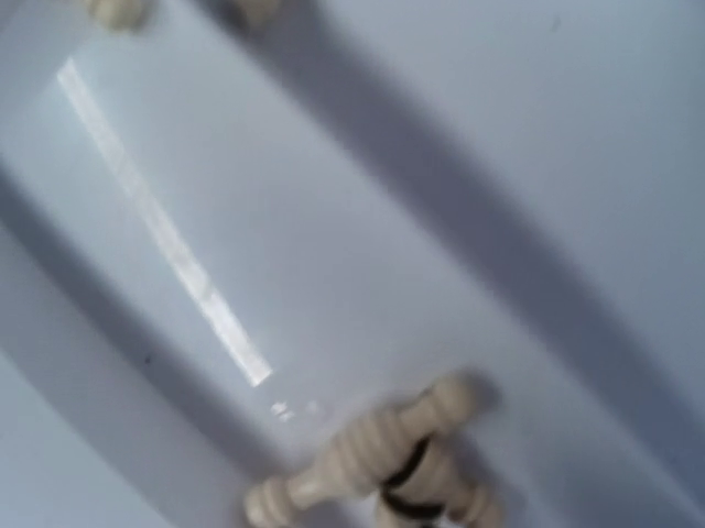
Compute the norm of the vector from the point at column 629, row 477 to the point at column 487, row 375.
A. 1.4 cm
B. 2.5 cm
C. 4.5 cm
C. 4.5 cm
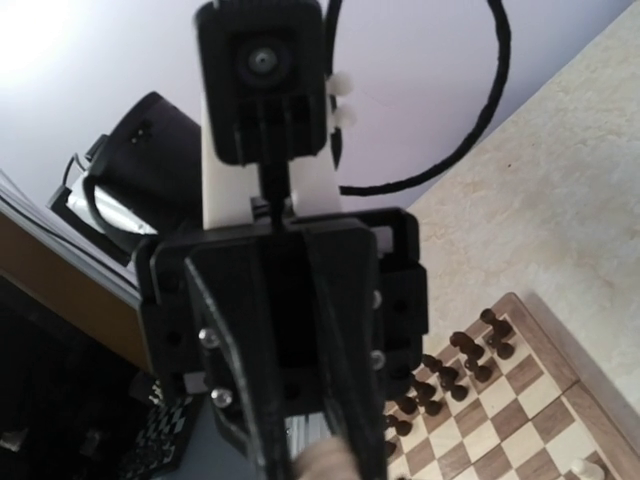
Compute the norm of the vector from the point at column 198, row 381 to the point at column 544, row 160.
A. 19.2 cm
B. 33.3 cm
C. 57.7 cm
C. 57.7 cm
